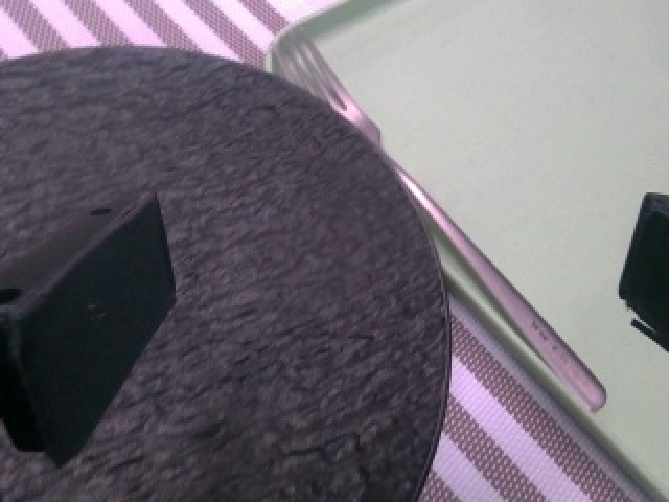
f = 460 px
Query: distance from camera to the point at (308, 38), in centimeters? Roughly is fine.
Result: 22 centimeters, roughly.
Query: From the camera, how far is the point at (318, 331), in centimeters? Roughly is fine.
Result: Approximately 15 centimeters.
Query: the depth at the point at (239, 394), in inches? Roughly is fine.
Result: Close to 6 inches.
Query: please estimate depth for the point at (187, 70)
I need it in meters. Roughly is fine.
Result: The depth is 0.18 meters.
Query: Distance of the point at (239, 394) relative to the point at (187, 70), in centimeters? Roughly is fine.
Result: Around 12 centimeters, point to point.
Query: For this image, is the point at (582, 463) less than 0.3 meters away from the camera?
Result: Yes.
